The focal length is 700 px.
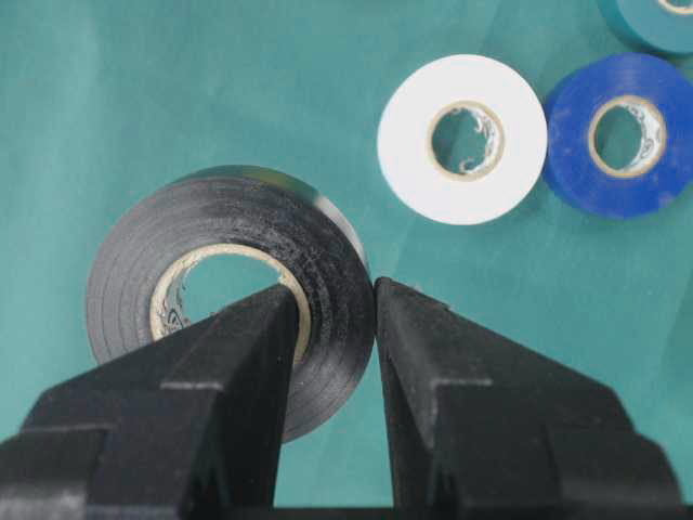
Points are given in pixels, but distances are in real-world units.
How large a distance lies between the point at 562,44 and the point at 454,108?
2.44 inches

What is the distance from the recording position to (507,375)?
0.09m

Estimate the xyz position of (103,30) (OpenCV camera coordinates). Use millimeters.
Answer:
(-107, -106, 311)

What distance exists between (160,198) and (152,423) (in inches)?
3.13

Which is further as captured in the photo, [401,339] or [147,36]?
[147,36]

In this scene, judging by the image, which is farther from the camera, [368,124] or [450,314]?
[368,124]

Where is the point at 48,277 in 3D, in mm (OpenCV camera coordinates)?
(-138, 4, 328)

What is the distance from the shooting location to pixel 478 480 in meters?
0.08

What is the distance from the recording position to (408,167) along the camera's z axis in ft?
1.03

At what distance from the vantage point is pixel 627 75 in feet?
1.01

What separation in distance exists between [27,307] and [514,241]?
233mm

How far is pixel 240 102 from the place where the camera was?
1.046ft

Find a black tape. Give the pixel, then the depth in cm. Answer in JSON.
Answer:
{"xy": [131, 284], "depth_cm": 15.6}

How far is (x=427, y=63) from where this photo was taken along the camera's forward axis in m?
0.32

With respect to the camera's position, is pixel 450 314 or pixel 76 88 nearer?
pixel 450 314

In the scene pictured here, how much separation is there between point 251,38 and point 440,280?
0.465 ft

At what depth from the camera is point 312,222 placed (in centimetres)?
15.1

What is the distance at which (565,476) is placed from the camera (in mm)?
78
